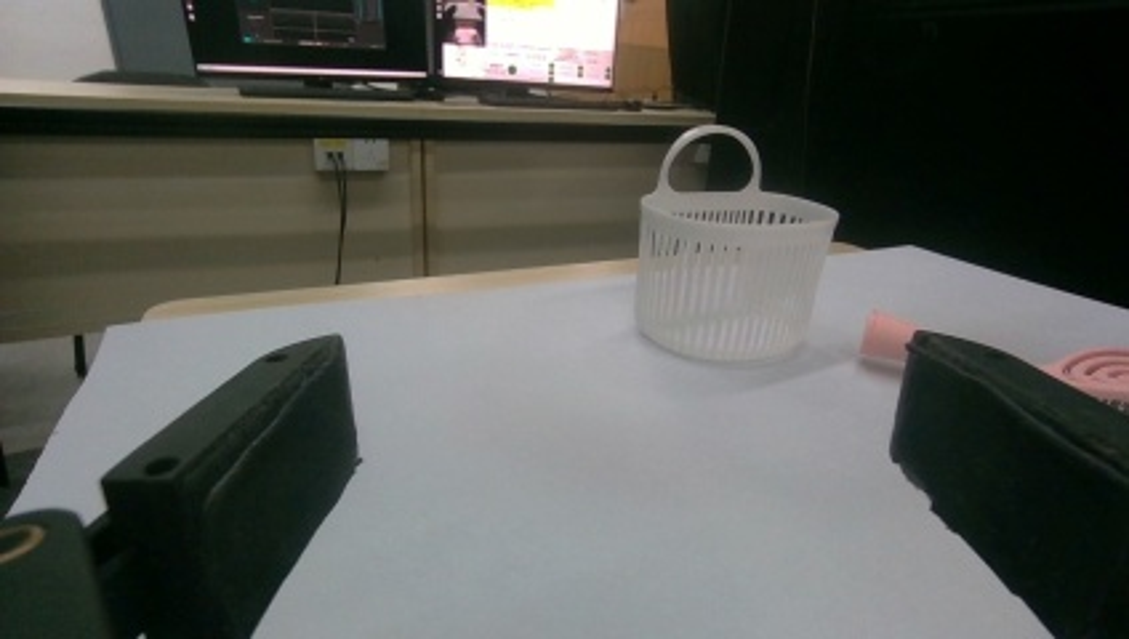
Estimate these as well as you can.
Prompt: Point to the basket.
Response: (x=725, y=272)

